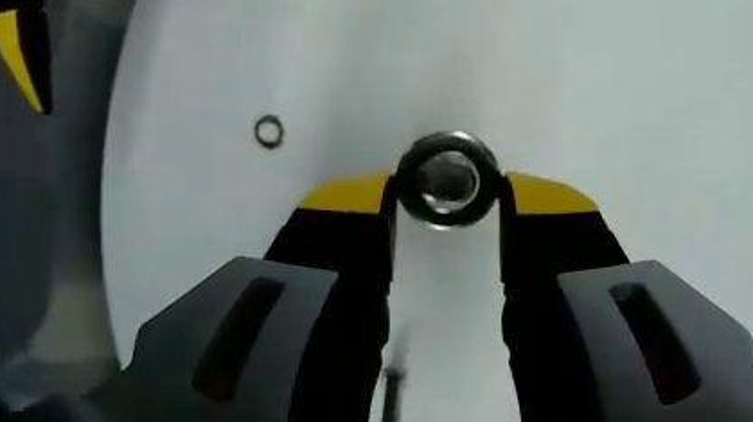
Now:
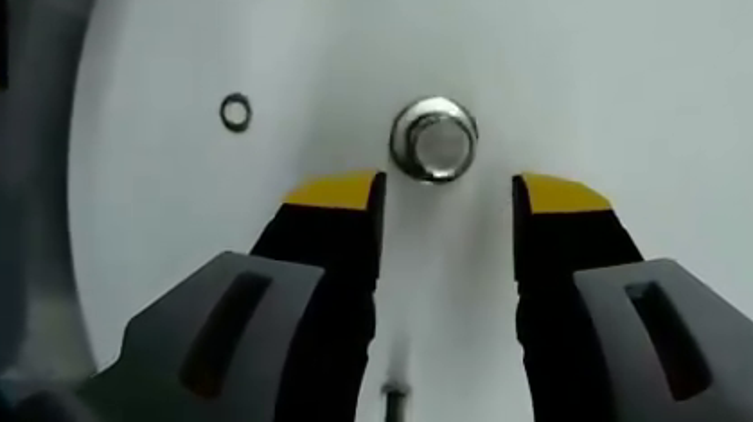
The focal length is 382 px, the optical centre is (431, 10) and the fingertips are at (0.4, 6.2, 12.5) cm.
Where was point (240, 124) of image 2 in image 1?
[273, 142]
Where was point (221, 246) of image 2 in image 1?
[235, 252]
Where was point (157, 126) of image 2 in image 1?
[192, 139]
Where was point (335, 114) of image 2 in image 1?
[353, 133]
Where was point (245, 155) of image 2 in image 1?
[273, 167]
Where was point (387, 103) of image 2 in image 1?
[400, 125]
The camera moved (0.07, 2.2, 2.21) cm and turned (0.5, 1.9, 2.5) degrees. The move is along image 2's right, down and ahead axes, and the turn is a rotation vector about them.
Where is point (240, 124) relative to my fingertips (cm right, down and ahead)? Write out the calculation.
In image 1: (273, 142)
Lens distortion: too large to triangulate
Estimated depth ≈ 16.3 cm
Right of the camera ≈ -9.2 cm
Down from the camera ≈ 5.5 cm
From the fingertips = (right, down, depth) - fingertips = (-9.2, 5.5, 16.3) - (0.4, 6.2, 12.5) = (-9.6, -0.7, 3.8) cm
Is that point where the fingertips would close? no
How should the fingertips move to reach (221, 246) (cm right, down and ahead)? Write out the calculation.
In image 1: (235, 252)
Lens distortion: too large to triangulate
Estimated depth ≈ 14.3 cm
Right of the camera ≈ -10.5 cm
Down from the camera ≈ 11.9 cm
From the fingertips = (right, down, depth) - fingertips = (-10.5, 11.9, 14.3) - (0.4, 6.2, 12.5) = (-10.9, 5.7, 1.8) cm
Is that point where the fingertips would close? no
